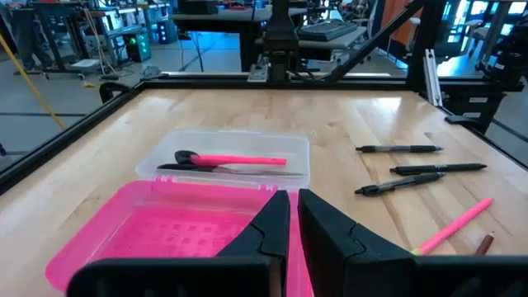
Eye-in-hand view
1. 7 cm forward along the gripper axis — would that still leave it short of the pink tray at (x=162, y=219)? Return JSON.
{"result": true}
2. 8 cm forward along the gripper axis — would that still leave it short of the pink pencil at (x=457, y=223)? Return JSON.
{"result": true}
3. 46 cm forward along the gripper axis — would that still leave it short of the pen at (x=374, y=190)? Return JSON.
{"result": false}
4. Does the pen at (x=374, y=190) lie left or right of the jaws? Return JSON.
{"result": "right"}
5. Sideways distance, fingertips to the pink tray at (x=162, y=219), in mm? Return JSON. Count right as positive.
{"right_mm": -129}
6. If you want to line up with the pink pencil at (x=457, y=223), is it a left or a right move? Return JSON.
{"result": "right"}
